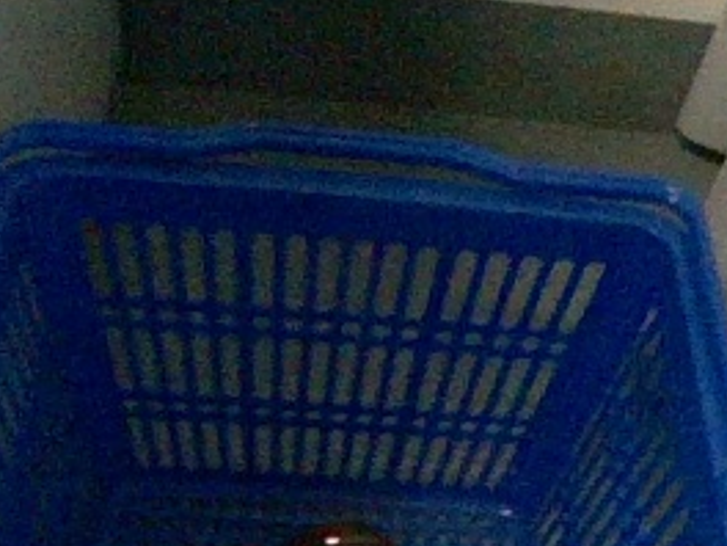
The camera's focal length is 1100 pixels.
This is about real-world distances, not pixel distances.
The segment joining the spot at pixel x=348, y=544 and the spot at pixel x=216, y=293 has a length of 7 inches.
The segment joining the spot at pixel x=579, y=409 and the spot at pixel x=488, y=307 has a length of 3 inches.
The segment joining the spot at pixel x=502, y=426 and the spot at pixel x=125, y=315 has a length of 9 inches.
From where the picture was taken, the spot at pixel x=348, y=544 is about 24 inches away.
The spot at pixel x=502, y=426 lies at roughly 24 inches from the camera.
